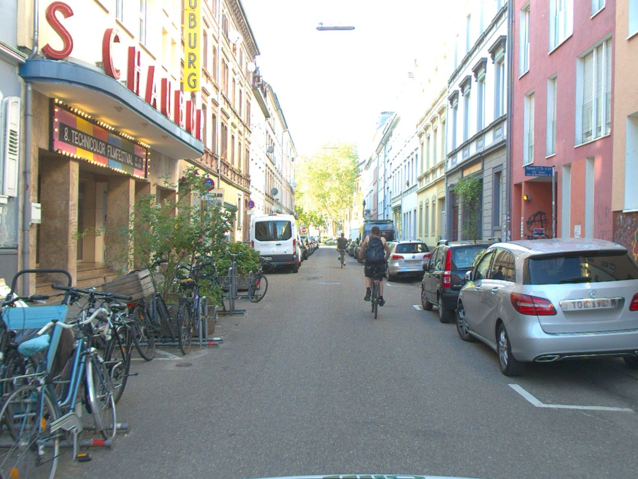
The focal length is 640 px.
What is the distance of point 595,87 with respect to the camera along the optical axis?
14.8 m

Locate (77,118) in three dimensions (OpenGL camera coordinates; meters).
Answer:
(-5.42, 2.59, -14.61)

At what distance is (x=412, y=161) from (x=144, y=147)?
1205 inches

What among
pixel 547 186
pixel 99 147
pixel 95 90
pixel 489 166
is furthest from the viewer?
pixel 489 166

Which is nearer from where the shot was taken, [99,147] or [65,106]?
[65,106]

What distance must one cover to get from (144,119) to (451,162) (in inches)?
755

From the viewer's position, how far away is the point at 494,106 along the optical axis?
23696 mm

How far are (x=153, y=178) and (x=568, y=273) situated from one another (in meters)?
16.2

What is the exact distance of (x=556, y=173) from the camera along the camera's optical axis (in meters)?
17.6

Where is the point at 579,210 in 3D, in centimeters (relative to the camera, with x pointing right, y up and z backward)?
(633, 66, -1542)

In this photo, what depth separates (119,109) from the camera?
14.6 m

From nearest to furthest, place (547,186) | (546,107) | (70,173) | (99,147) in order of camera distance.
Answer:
(70,173) < (99,147) < (546,107) < (547,186)

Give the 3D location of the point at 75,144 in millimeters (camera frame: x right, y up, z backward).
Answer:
(-5367, 1999, -14383)

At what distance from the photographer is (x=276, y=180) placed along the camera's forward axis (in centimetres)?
7193

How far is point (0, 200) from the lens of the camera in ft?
36.9

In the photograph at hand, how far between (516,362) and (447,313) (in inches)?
193

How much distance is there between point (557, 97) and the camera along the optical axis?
1726cm

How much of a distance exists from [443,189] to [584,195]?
749 inches

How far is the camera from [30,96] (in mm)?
12215

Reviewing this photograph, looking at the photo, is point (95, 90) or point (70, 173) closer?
point (95, 90)

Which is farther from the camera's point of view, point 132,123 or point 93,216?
point 93,216

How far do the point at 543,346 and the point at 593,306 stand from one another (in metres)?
0.68

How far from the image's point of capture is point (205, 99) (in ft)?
98.6
